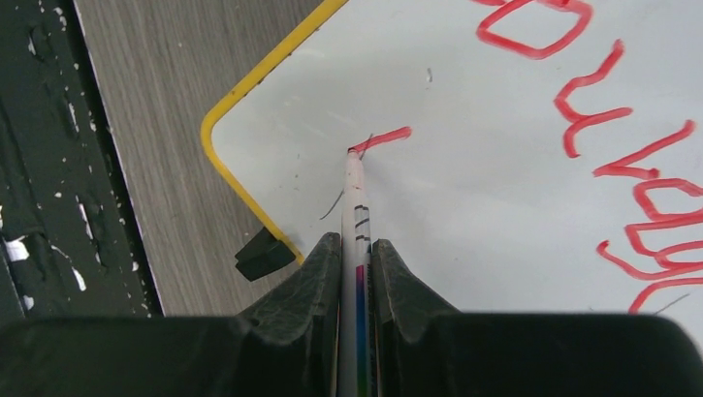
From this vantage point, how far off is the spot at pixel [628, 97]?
around 131 mm
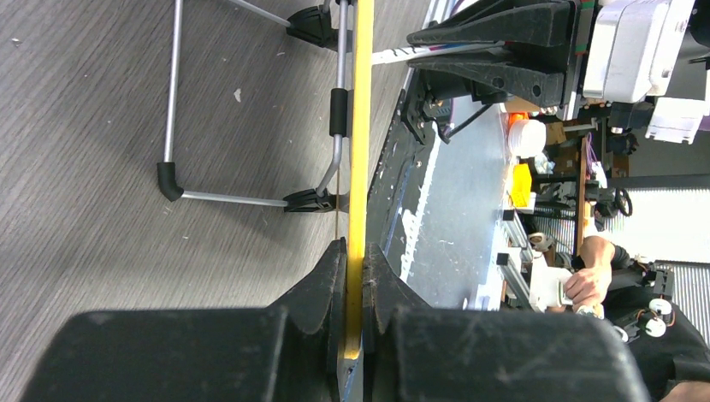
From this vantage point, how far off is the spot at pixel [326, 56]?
around 373 mm
